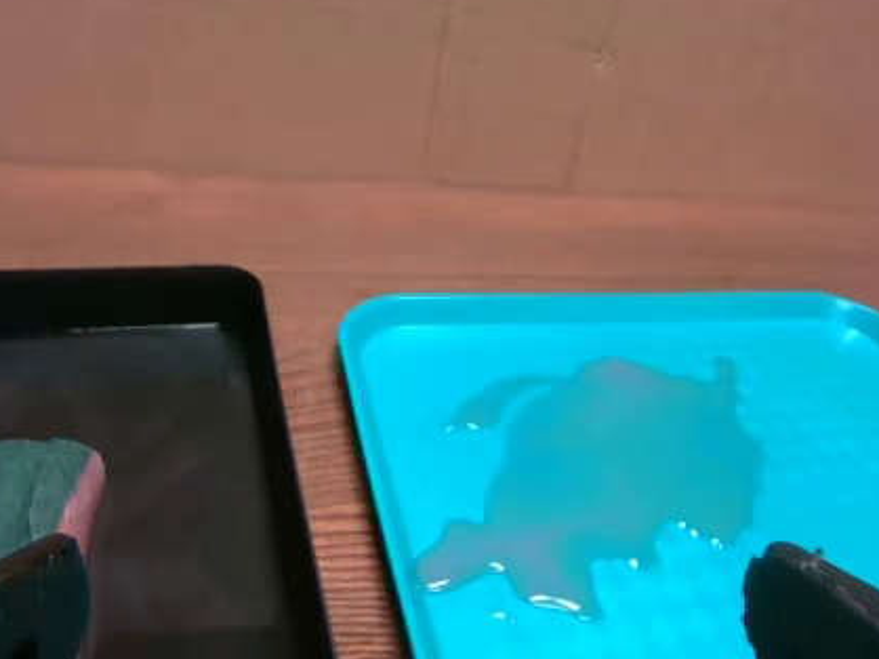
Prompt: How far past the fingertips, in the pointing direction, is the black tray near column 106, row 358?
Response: Approx. 9.9 in.

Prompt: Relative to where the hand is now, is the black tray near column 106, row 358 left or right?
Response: I'm going with left.

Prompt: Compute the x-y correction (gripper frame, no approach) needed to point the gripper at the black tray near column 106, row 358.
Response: Move the gripper 6.6 in left and 4.0 in down.

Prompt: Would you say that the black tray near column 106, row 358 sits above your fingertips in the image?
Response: Yes.

